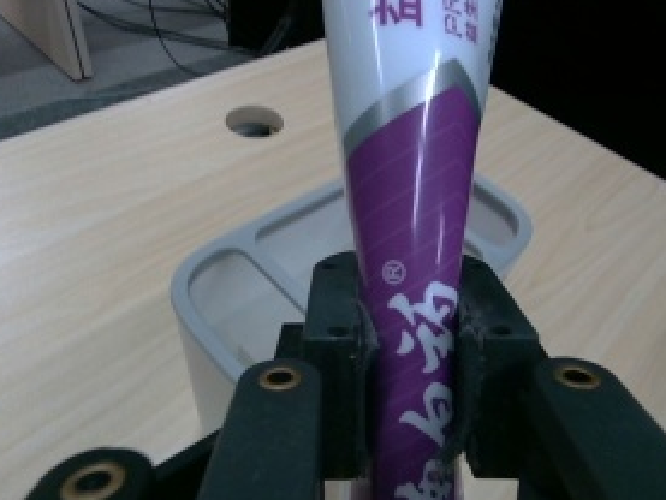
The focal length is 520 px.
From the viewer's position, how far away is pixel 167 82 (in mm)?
1610

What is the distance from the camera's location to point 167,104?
18.01 inches

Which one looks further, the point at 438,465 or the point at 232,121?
the point at 232,121

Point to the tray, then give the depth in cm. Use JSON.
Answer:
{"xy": [210, 318], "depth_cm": 18.7}

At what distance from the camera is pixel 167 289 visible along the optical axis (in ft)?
1.053

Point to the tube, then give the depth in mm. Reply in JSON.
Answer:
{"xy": [414, 330], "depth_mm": 84}

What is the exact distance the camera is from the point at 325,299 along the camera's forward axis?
0.086 metres

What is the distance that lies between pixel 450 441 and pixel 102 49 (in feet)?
6.260

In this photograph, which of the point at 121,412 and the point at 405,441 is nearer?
the point at 405,441

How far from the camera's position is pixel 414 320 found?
0.084 metres

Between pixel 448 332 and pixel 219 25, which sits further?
pixel 219 25

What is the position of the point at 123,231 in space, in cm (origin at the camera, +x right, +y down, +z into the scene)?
(-13.7, -1.2, 35.0)

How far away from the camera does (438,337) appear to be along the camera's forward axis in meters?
0.084

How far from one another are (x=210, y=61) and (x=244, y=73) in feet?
4.282

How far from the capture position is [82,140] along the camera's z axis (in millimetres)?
411

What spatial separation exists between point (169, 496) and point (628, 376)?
0.327 meters

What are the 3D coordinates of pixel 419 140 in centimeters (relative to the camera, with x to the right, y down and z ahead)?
(1.4, -1.7, 8.3)

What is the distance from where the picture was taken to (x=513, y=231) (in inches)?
8.98

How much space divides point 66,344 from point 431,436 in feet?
0.852
